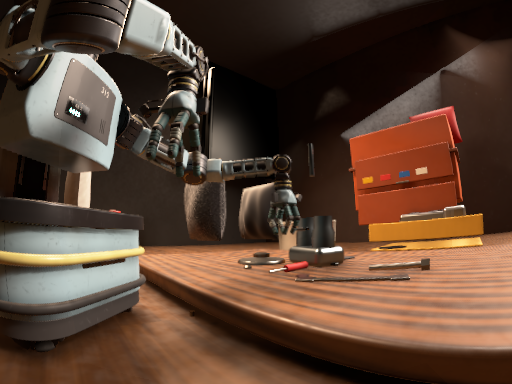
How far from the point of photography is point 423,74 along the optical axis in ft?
8.11

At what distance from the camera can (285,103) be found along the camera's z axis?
4.32 meters

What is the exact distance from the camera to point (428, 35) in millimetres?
2353

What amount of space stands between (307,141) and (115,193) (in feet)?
9.52

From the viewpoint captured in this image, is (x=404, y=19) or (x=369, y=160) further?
(x=404, y=19)

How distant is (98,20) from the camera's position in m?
0.16

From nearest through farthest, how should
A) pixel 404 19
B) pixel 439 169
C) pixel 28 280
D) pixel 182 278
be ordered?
pixel 28 280
pixel 182 278
pixel 439 169
pixel 404 19

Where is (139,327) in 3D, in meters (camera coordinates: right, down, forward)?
(-0.246, 0.286, 0.440)

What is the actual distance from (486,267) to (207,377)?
26.64 inches

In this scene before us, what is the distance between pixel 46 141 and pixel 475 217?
6.454ft

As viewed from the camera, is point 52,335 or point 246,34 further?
point 246,34

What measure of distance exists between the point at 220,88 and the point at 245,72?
2.042 ft

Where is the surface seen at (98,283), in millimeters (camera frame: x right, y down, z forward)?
(-282, 164, 371)

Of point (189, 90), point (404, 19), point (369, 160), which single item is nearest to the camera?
point (189, 90)

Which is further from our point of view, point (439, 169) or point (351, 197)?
point (351, 197)

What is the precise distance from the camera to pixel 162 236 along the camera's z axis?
3172 mm

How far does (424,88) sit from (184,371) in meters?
3.47

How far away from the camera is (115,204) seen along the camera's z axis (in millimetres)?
2801

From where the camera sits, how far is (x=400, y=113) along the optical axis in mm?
2742

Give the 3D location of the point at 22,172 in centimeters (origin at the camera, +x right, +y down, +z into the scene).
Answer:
(-54.5, -4.6, 40.9)

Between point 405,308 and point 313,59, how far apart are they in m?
4.00

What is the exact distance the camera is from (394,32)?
105.47 inches

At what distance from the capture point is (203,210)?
7.173 ft
